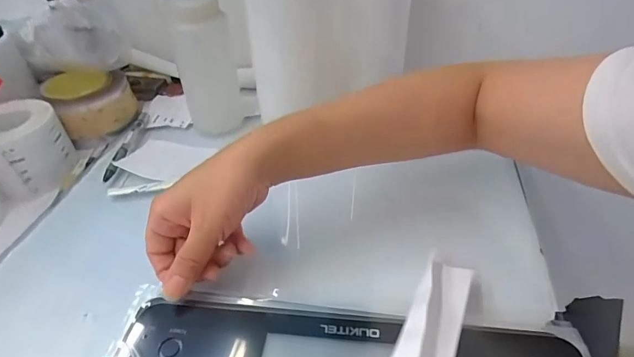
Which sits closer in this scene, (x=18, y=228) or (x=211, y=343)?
(x=211, y=343)

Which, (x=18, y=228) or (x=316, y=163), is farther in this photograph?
(x=18, y=228)

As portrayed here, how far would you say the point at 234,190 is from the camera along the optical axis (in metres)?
0.286

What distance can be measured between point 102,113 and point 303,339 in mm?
391

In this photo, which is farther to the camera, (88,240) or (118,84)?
(118,84)

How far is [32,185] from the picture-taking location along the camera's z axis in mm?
442

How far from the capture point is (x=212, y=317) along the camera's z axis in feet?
0.969

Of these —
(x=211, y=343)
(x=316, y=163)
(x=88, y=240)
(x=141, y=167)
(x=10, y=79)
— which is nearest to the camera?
(x=211, y=343)

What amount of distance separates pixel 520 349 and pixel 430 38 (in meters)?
0.360

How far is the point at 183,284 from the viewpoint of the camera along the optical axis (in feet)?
0.970

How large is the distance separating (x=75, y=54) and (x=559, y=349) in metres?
0.594

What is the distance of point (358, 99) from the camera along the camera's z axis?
322 mm

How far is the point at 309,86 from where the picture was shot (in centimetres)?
51.1

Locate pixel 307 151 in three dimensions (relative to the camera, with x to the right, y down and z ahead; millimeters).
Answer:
(-8, -23, 326)

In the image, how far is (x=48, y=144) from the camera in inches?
17.52

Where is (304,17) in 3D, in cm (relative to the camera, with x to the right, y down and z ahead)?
(-1.3, -17.3, 42.1)

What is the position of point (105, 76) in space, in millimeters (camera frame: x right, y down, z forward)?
(-289, -139, 540)

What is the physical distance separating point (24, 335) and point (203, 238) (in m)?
0.184

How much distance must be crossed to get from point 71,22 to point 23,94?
0.148m

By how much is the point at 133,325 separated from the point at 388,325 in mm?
186

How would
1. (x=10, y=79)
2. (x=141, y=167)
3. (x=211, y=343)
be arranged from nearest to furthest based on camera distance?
(x=211, y=343), (x=141, y=167), (x=10, y=79)

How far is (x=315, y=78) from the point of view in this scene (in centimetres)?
49.9

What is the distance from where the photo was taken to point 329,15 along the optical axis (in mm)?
420
